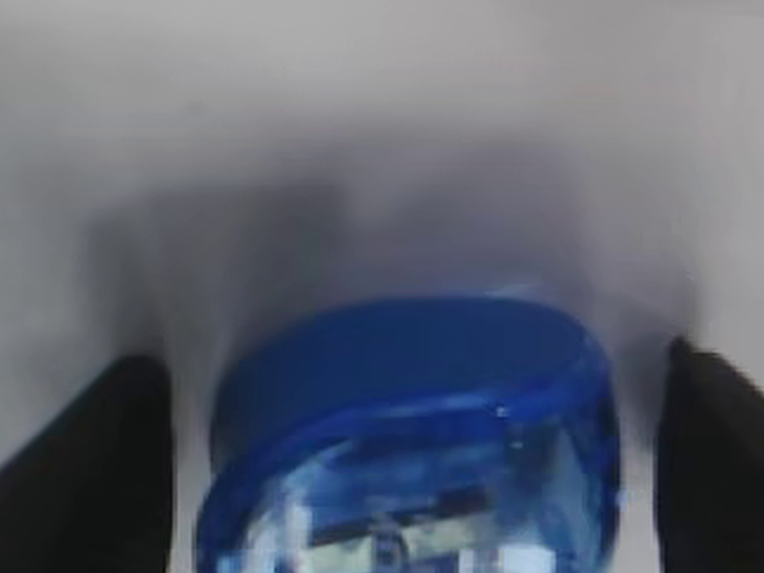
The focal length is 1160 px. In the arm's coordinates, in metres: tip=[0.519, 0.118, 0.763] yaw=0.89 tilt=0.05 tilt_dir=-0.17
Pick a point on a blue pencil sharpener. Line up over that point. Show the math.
Blue pencil sharpener: pixel (408, 524)
Where the gripper would land: (414, 437)
Gap right in the image ≈ -0.001 m
Gap up in the image ≈ 0.006 m (measured in the arm's xy plane; from this camera angle, the point appears below the landing spot)
Image right, in the arm's axes = (cos(yaw), sin(yaw)) = (cos(0.89), sin(0.89)) = (0.629, 0.777)
Image up, in the arm's axes = (-sin(yaw), cos(yaw)) = (-0.777, 0.629)
Move = gap right * image right + gap up * image up = -0.001 * (0.629, 0.777) + 0.006 * (-0.777, 0.629) = (-0.005, 0.003) m
Goal = tip + move = (0.519, 0.118) + (-0.005, 0.003) = (0.514, 0.121) m
Length of the move = sqrt((-0.005)^2 + 0.003^2) = 0.006 m
Lined up before moving (within 0.02 m)? 0.006 < 0.02, so yes
